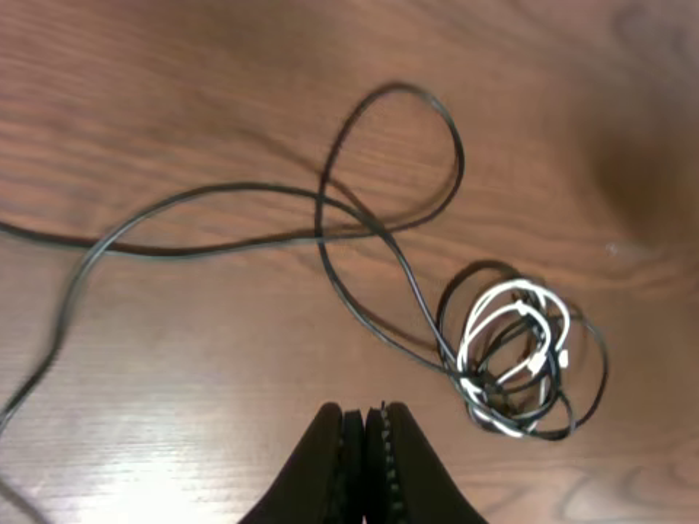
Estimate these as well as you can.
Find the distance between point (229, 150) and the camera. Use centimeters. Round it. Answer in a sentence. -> Point (229, 150) lies at roughly 31 cm from the camera.
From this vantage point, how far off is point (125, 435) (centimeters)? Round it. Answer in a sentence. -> From the viewpoint of this photo, point (125, 435) is 29 cm away.
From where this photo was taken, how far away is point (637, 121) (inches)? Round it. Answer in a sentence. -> The estimated depth of point (637, 121) from the camera is 19 in.
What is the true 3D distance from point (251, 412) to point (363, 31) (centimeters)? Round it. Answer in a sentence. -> As the crow flies, point (251, 412) to point (363, 31) is 28 cm.
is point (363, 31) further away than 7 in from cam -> yes
